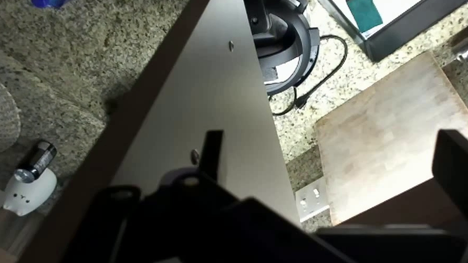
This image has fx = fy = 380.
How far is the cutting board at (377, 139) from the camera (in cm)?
93.0
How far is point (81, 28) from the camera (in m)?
1.054
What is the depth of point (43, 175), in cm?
114.7
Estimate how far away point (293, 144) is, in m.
1.239
